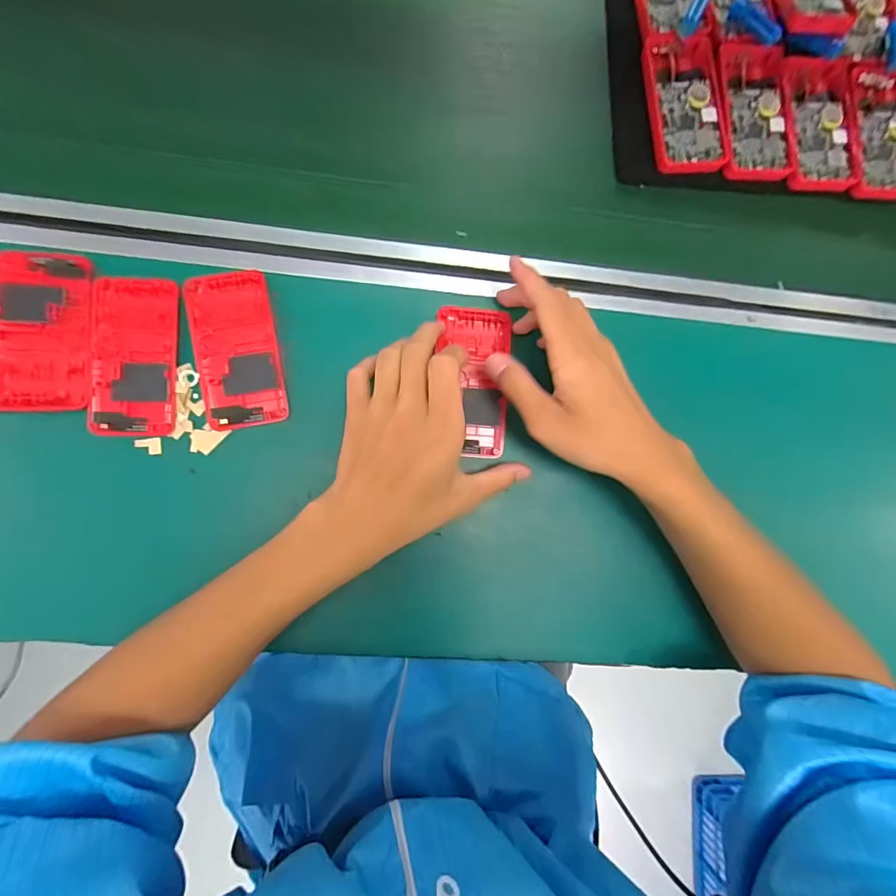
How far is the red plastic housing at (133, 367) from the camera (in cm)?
34.5
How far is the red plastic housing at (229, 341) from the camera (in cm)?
35.1
